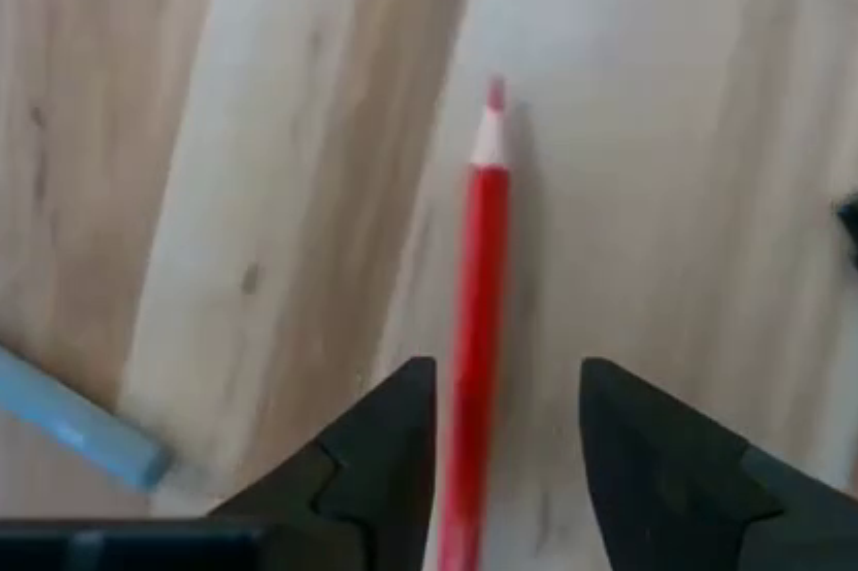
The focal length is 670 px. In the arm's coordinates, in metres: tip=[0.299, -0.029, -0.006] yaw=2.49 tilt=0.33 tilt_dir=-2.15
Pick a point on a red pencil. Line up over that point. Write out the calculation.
Red pencil: pixel (485, 291)
Where the gripper would land: (516, 382)
Offset right in the image ≈ -0.006 m
Offset up in the image ≈ 0.017 m
Image right, in the arm's axes = (cos(yaw), sin(yaw)) = (cos(2.49), sin(2.49)) = (-0.795, 0.606)
Image up, in the arm's axes = (-sin(yaw), cos(yaw)) = (-0.606, -0.795)
Move = offset right × image right + offset up × image up = -0.006 × (-0.795, 0.606) + 0.017 × (-0.606, -0.795) = (-0.006, -0.017) m
Target = tip + move = (0.299, -0.029) + (-0.006, -0.017) = (0.293, -0.046) m
Distance to move = √((-0.006)² + (-0.017)²) = 0.018 m
Already lined up (within 0.02 m)? 0.018 < 0.02, so yes
